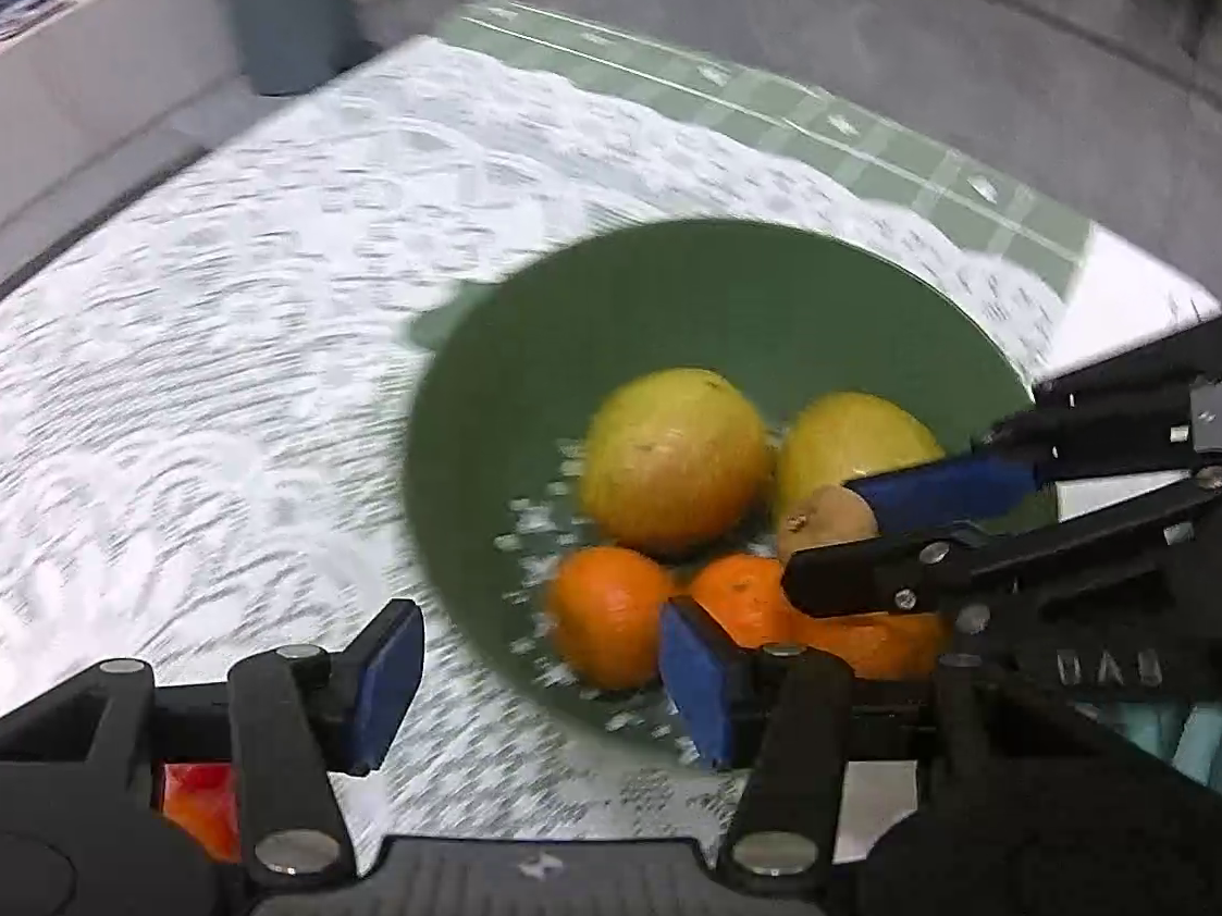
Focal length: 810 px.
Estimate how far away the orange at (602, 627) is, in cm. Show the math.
True size ≈ 4.3 cm
Edge pixels: (591, 683), (620, 547)
Apparent size = √((620 − 591)² + (683 − 547)²) = 139 px
Distance = focal length × true size ÷ apparent size = 810 × 4.3 ÷ 139 = 25.1 cm
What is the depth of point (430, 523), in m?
0.23
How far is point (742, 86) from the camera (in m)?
0.50
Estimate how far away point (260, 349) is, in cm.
37.5
